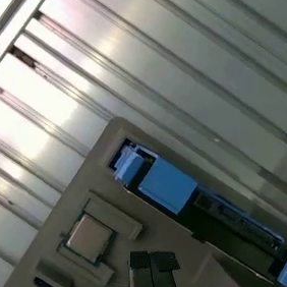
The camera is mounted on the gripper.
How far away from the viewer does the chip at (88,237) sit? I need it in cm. 36.2
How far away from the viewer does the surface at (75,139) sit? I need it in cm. 37.7
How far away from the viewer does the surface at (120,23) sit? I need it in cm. 38.0
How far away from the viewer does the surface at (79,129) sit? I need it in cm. 37.7
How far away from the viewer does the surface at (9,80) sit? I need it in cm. 36.9
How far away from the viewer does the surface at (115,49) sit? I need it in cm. 37.7
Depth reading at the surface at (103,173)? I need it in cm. 37.0
